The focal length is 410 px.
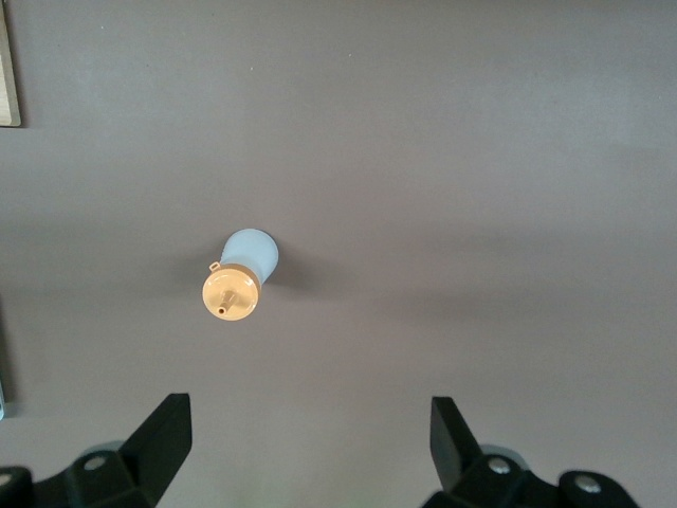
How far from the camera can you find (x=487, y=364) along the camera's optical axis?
59.8 centimetres

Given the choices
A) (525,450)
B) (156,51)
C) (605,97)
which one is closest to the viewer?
(156,51)

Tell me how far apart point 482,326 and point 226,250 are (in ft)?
1.205

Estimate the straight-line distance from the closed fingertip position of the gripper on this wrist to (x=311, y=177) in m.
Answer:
0.393

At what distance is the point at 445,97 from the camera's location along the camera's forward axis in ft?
1.652

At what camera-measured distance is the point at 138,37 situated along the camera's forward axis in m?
0.475

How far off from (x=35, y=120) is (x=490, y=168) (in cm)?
56.8

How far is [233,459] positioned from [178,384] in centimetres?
14.9

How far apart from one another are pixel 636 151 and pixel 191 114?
56.9 cm

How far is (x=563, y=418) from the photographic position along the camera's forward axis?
62.7cm

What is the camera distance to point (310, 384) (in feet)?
1.956

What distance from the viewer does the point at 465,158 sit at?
0.523 metres

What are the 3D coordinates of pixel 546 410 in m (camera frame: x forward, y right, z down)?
(0.622, 0.314, 0.236)

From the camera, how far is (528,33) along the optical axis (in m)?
0.488

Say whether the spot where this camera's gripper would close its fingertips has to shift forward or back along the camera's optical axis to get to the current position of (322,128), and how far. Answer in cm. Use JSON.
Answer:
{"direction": "forward", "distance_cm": 34.4}

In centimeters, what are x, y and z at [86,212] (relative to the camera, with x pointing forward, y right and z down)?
(52.3, -32.8, -5.6)

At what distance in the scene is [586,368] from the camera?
606 millimetres

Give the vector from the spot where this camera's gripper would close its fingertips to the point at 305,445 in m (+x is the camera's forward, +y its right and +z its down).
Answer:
(0.458, -0.044, 0.229)

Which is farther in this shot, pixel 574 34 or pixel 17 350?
pixel 17 350

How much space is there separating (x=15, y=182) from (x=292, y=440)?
51.4 cm

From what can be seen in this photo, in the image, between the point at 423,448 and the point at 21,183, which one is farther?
the point at 423,448

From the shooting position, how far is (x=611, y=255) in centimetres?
56.3

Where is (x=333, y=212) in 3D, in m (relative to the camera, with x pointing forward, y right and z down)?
(0.534, -0.010, -0.057)

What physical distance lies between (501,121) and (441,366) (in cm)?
34.6

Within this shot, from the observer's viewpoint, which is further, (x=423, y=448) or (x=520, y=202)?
(x=423, y=448)

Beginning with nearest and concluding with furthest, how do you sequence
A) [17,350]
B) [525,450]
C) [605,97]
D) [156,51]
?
[156,51] < [605,97] < [17,350] < [525,450]

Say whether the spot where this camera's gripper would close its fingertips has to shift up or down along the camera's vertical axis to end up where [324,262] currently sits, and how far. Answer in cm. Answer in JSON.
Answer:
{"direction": "up", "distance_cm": 5.0}
